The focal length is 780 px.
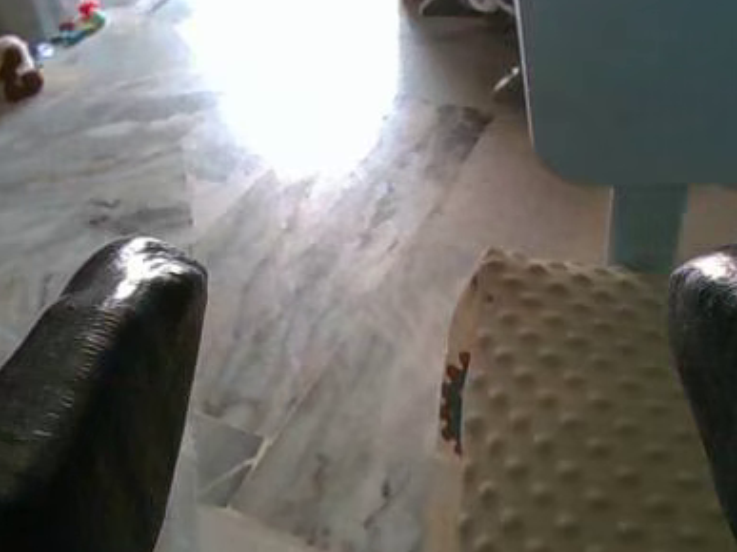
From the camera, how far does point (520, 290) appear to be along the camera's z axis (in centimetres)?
45.3

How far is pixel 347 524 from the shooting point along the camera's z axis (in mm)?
815

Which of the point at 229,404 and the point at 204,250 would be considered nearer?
the point at 229,404

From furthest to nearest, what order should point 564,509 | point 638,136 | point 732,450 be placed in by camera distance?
point 638,136, point 564,509, point 732,450

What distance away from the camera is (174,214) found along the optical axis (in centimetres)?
117.4

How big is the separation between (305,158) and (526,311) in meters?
0.85

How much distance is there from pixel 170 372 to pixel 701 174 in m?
0.43

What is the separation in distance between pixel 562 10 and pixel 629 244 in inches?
6.04

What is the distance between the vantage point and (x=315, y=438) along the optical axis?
882 millimetres

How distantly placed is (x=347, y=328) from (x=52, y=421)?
36.21 inches

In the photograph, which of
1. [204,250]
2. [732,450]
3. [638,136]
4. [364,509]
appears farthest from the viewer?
[204,250]

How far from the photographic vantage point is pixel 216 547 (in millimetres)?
813

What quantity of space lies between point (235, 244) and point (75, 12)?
0.90 meters

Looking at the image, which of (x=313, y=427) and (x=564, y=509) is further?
(x=313, y=427)

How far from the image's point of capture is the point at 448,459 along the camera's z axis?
409mm

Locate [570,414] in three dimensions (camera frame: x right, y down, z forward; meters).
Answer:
(0.102, 0.070, 0.390)

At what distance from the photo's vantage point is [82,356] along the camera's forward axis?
0.234 feet

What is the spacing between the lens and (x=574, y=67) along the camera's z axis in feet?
1.38

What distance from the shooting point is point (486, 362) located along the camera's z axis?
428mm

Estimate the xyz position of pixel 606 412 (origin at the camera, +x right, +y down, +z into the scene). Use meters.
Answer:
(0.119, 0.068, 0.388)

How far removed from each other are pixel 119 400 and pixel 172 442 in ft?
0.06

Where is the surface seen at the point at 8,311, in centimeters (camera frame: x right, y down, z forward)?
(-48.4, 4.8, 105.2)

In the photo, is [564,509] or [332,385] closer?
[564,509]
